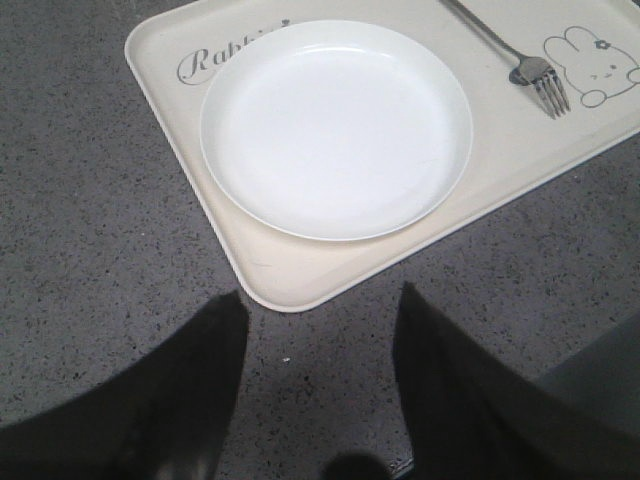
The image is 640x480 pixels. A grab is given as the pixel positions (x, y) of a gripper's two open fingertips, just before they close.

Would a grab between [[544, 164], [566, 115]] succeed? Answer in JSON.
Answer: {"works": false, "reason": "misses"}

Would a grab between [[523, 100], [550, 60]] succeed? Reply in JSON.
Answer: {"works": true}

